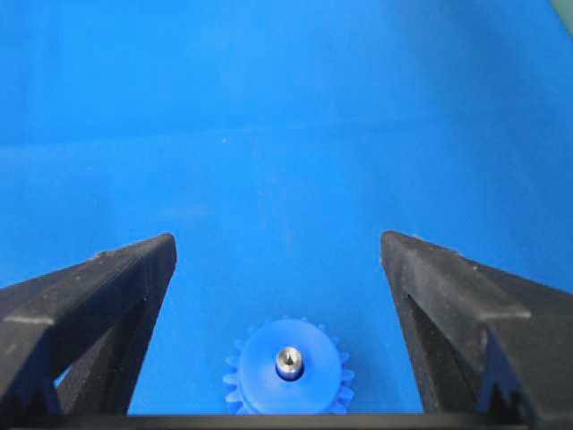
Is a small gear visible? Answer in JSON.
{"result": true}
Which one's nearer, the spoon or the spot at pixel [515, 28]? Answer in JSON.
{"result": null}
